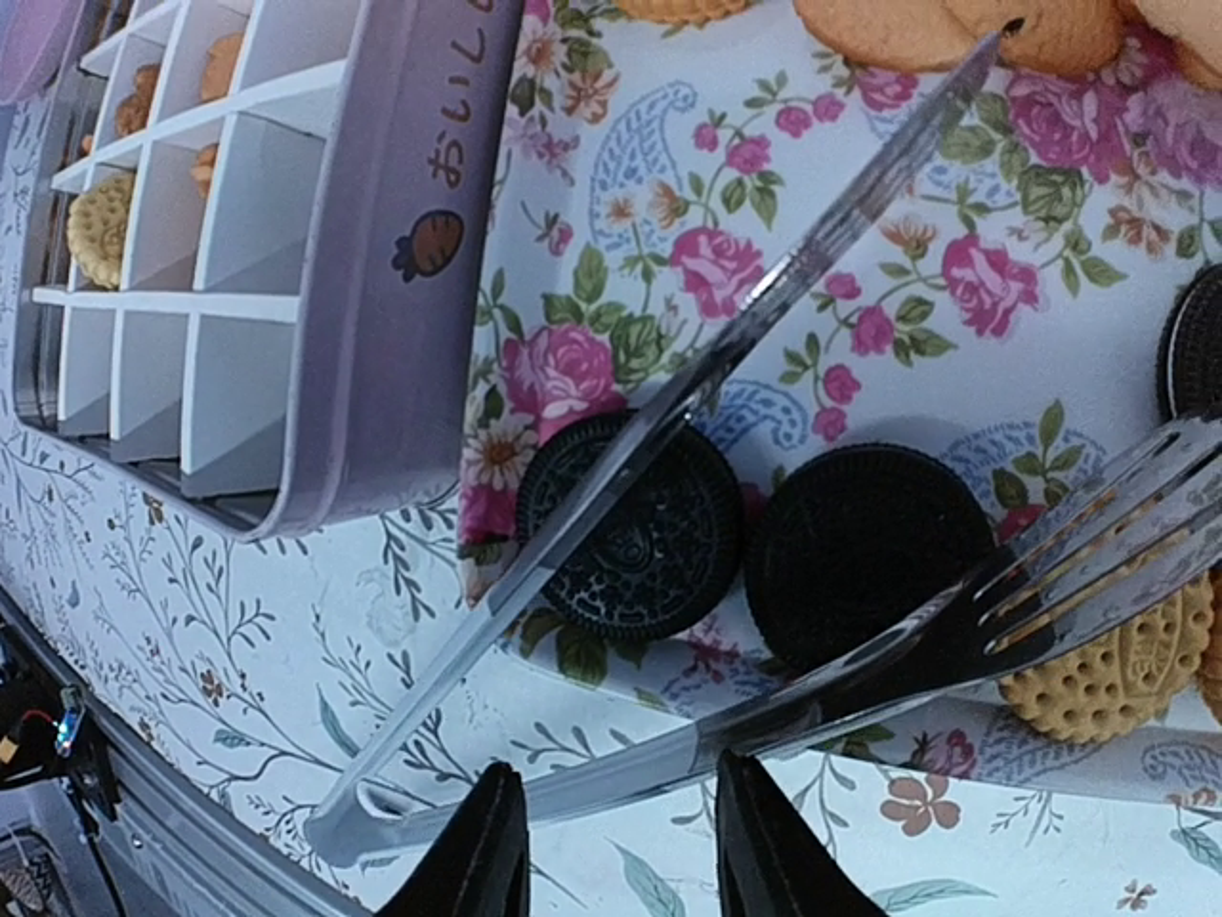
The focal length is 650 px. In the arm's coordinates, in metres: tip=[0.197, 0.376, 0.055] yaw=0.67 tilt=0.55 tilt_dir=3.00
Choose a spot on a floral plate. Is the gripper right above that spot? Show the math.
Floral plate: at (982, 335)
Where the gripper would land: (678, 714)
Offset right in the picture ≈ 0.057 m
Offset up in the picture ≈ 0.071 m
Picture right, in the arm's axes = (cos(yaw), sin(yaw)) = (cos(0.67), sin(0.67)) = (0.784, 0.621)
Picture up, in the arm's axes = (-sin(yaw), cos(yaw)) = (-0.621, 0.784)
Move = offset right × picture right + offset up × picture up = 0.057 × (0.784, 0.621) + 0.071 × (-0.621, 0.784) = (0.001, 0.091) m
Target = tip + move = (0.197, 0.376) + (0.001, 0.091) = (0.198, 0.467) m
Distance to move = √(0.001² + 0.091²) = 0.091 m
Lined up (within 0.02 m)? 0.091 ≥ 0.02, so no
